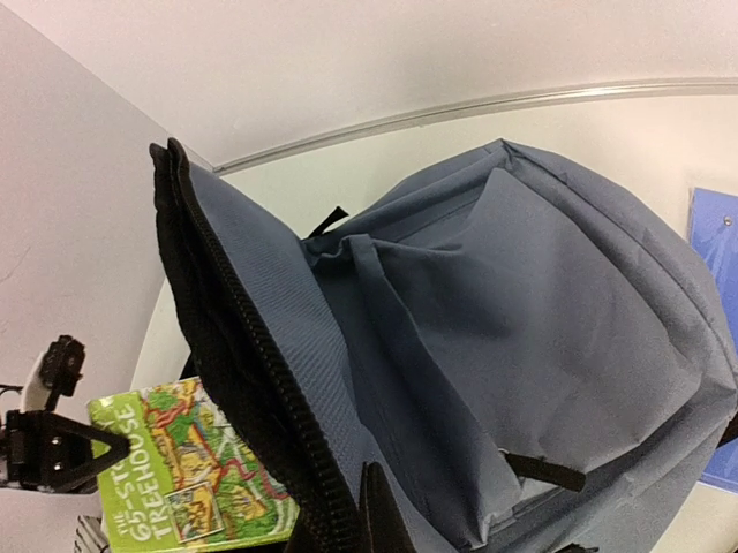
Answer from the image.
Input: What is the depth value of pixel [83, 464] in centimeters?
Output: 23.1 centimetres
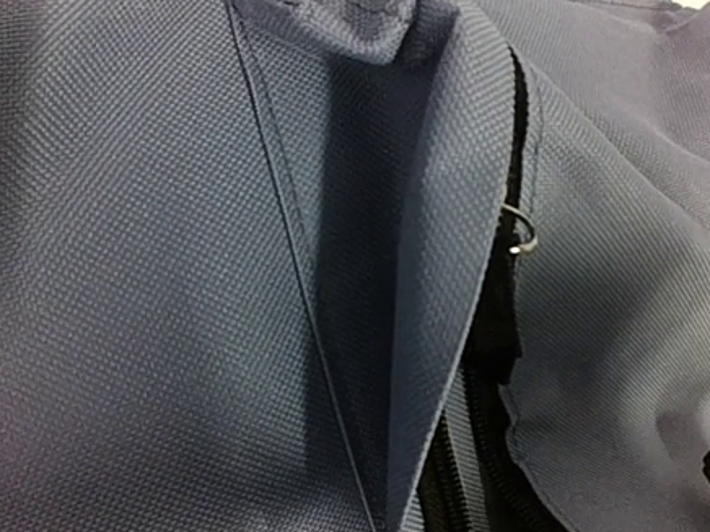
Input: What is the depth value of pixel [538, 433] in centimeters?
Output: 12.5 centimetres
